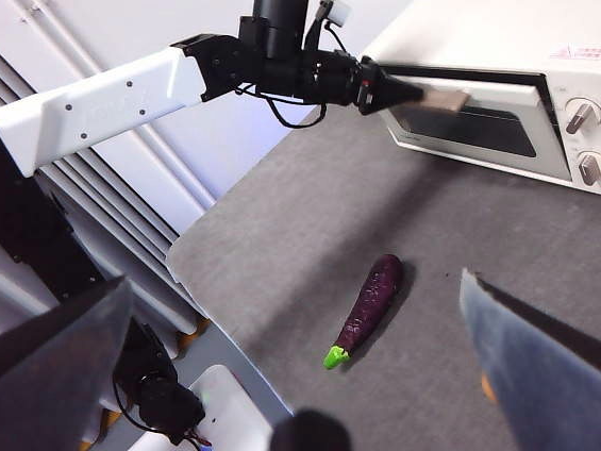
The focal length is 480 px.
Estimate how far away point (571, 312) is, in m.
0.51
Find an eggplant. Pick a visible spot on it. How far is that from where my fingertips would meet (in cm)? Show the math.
Where the fingertips would meet: at (302, 286), depth ~ 13.4 cm
Eggplant: at (381, 286), depth ~ 61.1 cm
Forward = object depth - fingertip depth = 61.1 - 13.4 = 47.7 cm
Right of the fingertips ~ 10.0 cm
Down from the fingertips ~ 9.2 cm
Total distance = sqrt(forward**2 + right**2 + down**2) = sqrt(47.7**2 + 10.0**2 + 9.2**2) = 49.6 cm
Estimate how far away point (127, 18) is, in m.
1.38
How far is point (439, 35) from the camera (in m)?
0.63
